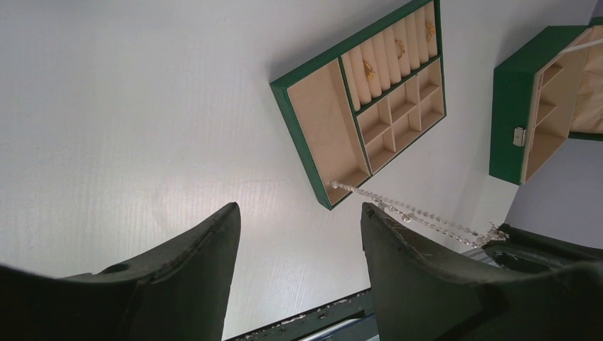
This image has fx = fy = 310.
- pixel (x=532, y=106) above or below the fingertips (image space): above
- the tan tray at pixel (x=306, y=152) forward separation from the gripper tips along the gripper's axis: 0.13 m
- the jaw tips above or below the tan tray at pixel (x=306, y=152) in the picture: below
